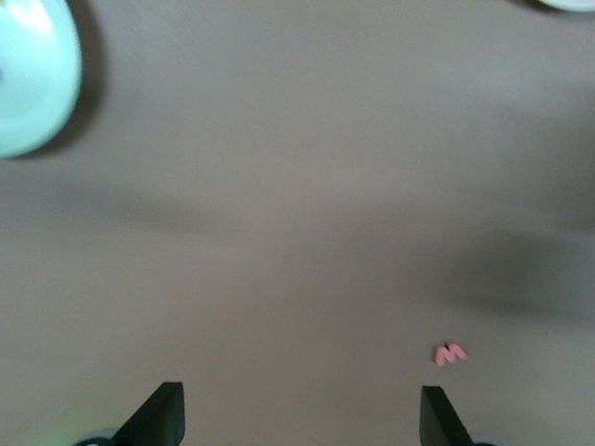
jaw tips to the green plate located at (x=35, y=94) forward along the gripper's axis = 22.4 centimetres
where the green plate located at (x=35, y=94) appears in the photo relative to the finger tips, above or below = above
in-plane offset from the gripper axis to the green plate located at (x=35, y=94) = left 26.2 centimetres and up 19.1 centimetres
